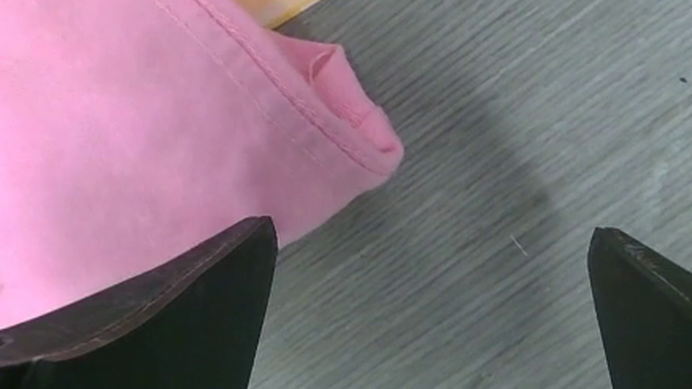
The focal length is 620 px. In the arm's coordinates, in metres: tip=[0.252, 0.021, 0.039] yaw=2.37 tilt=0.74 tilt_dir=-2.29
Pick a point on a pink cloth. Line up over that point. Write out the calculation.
Pink cloth: at (118, 115)
Spot straight below the gripper: (435, 219)
Offset right in the image ≈ -0.077 m
Offset up in the image ≈ 0.030 m
Image right, in the arm's axes = (cos(yaw), sin(yaw)) = (cos(2.37), sin(2.37)) = (-0.717, 0.697)
Image up, in the arm's axes = (-sin(yaw), cos(yaw)) = (-0.697, -0.717)
Move = offset right · image right + offset up · image up = -0.077 · (-0.717, 0.697) + 0.030 · (-0.697, -0.717) = (0.034, -0.075) m
Goal = tip + move = (0.252, 0.021) + (0.034, -0.075) = (0.286, -0.054) m
Distance to move = √(0.034² + (-0.075)²) = 0.082 m
Lined up before the move (within 0.02 m)? 0.082 ≥ 0.02, so no
